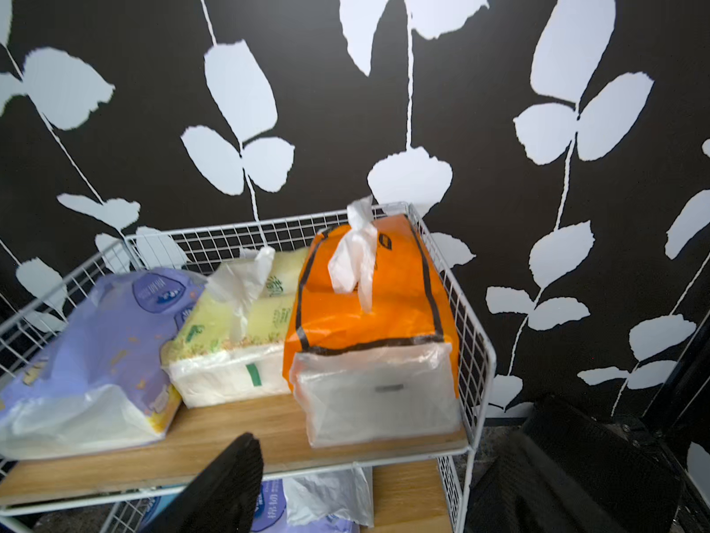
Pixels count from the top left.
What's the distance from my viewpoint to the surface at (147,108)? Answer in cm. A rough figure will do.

38 cm

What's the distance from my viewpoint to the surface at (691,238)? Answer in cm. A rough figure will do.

37 cm

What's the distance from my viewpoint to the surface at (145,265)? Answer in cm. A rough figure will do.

50 cm

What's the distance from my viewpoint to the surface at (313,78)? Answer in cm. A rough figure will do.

34 cm

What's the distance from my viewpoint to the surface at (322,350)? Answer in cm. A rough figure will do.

16 cm

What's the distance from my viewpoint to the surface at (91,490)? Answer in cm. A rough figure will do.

19 cm

